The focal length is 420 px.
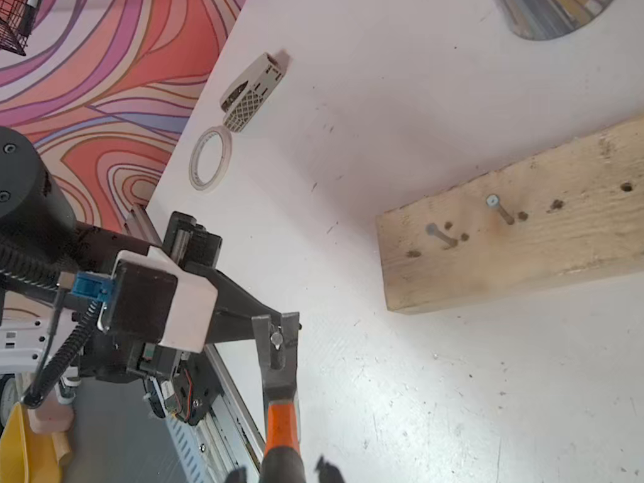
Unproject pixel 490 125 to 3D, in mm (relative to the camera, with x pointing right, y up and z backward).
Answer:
(141, 91, -372)

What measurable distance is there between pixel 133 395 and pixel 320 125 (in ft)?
1.585

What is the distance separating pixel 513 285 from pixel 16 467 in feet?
2.936

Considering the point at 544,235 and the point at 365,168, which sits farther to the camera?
the point at 365,168

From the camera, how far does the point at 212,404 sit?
52.2cm

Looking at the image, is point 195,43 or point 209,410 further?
point 195,43

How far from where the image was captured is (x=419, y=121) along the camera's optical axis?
41.7cm

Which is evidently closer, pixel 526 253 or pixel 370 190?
pixel 526 253

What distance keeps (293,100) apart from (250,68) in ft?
0.260

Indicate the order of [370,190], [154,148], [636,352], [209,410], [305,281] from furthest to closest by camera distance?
1. [154,148]
2. [209,410]
3. [305,281]
4. [370,190]
5. [636,352]

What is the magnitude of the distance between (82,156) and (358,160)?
1.559 feet

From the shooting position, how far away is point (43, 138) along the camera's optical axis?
613mm

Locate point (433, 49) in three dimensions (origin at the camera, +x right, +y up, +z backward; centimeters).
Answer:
(10.6, 17.3, -42.5)

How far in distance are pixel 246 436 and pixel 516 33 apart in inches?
17.99

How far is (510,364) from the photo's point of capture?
1.070 ft

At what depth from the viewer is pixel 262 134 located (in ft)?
1.870

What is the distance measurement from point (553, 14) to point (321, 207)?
0.256 m

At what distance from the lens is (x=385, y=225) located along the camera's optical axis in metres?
0.373

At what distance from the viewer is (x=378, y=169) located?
436 mm

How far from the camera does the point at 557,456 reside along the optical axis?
29.6 centimetres

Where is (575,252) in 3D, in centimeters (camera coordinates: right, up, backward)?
(15.7, -0.7, -27.9)

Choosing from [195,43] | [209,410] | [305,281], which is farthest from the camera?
[195,43]

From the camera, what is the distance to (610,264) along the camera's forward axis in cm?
26.9
